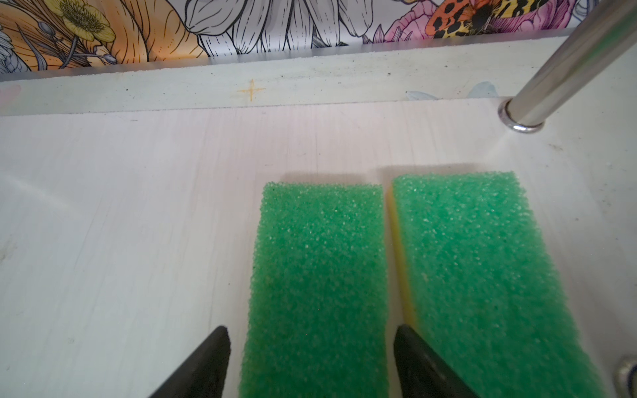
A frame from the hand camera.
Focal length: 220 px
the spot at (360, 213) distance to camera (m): 0.12
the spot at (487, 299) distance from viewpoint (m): 0.10
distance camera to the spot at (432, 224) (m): 0.11
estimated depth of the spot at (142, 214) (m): 0.15
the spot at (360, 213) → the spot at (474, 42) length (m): 0.37
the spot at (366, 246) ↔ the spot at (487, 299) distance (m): 0.06
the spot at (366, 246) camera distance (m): 0.11
